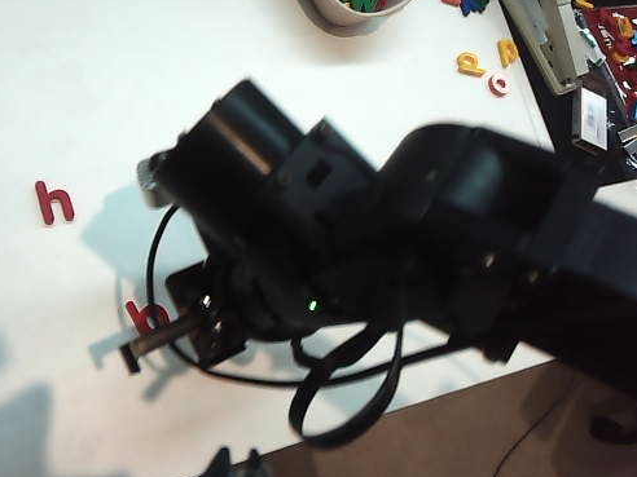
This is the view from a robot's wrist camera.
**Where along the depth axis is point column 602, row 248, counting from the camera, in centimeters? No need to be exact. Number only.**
18

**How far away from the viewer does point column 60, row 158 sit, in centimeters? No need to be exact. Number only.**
43

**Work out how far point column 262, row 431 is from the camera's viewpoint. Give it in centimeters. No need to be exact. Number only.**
44

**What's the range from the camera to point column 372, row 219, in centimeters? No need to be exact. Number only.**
20

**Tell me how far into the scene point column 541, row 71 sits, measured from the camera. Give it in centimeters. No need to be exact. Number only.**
68

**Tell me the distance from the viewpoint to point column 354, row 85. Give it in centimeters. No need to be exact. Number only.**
57

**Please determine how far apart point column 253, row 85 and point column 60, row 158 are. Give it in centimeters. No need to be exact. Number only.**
26

